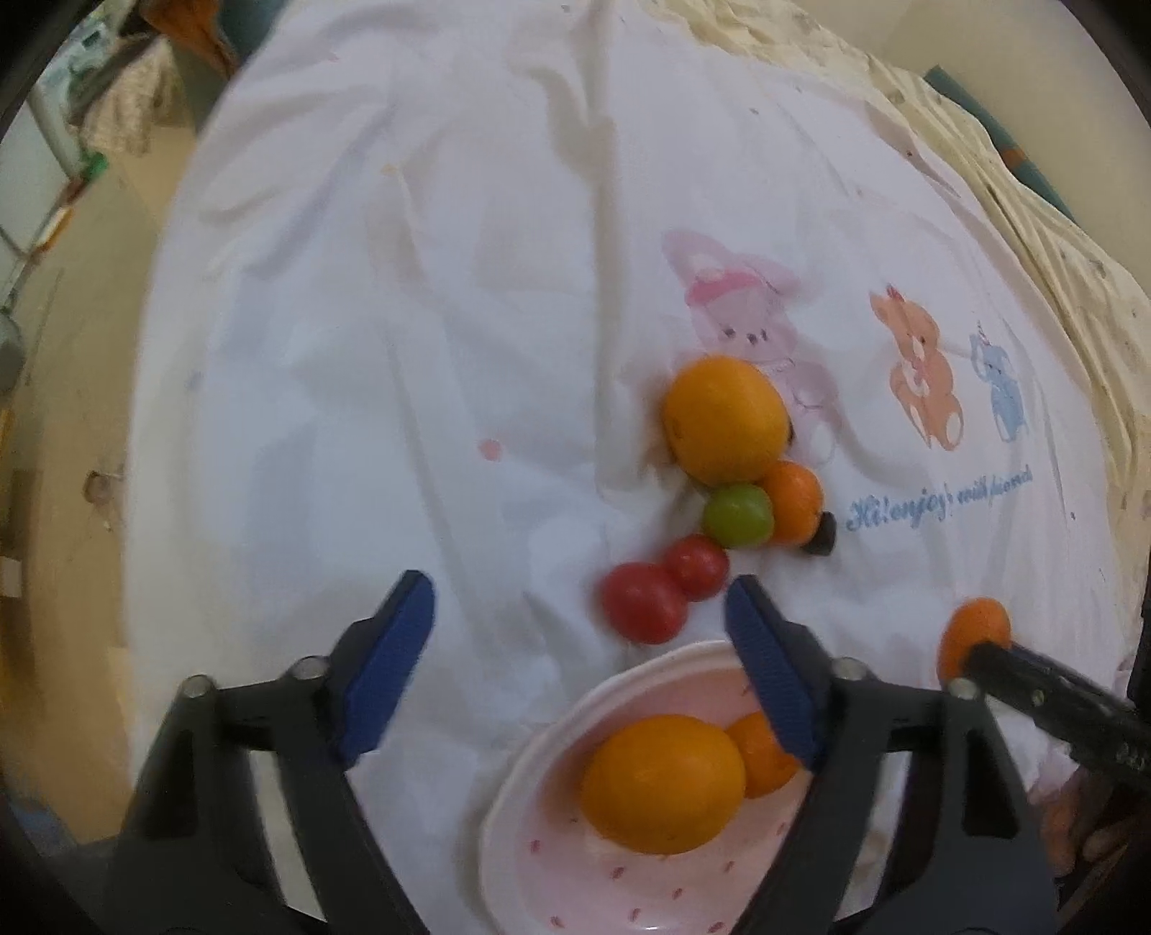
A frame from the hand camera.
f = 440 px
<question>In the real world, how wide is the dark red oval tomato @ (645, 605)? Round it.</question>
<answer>roughly 3 cm</answer>
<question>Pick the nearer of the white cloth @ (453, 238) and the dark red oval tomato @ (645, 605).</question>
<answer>Looks like the dark red oval tomato.</answer>
